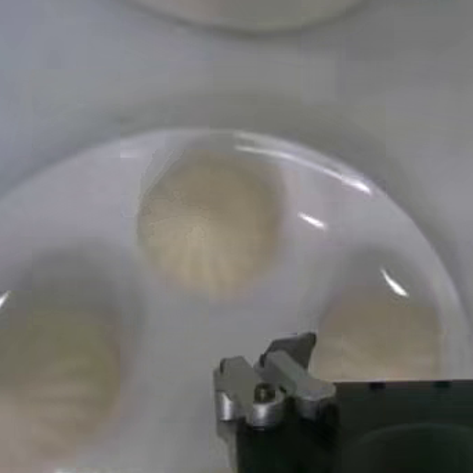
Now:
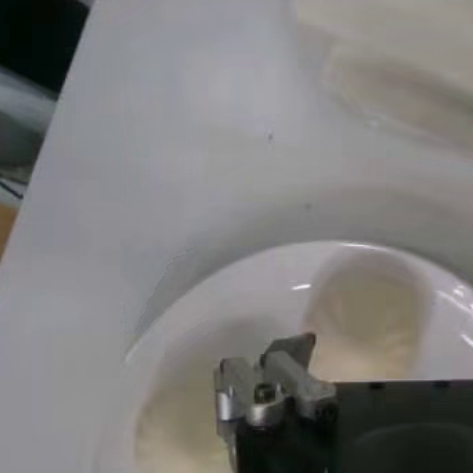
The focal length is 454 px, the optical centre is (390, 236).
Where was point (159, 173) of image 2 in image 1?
out of view
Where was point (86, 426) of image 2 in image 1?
out of view
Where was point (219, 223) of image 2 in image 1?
[4, 158]
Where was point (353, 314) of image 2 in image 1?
[193, 207]
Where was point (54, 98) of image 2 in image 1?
out of view
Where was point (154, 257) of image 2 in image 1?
out of view
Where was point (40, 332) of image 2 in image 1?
out of view
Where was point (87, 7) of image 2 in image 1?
out of view
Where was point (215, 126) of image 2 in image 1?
out of view
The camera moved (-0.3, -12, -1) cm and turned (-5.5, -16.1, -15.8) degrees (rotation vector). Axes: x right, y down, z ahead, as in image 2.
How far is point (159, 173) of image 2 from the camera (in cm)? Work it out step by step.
In image 1: out of view, so can't triangulate
Depth ≈ 33.6 cm
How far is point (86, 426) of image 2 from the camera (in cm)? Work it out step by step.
In image 1: out of view, so can't triangulate
Depth ≈ 31.3 cm
